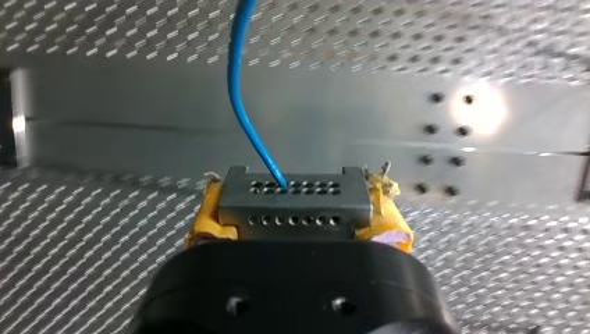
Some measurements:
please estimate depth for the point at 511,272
17.7 inches
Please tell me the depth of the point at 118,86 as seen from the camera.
16.4 inches
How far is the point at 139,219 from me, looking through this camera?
17.7 inches
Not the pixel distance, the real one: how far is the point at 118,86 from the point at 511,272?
17.8 inches
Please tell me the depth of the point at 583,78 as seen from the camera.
15.6 inches
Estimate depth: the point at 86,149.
17.1 inches
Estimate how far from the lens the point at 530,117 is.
16.1 inches
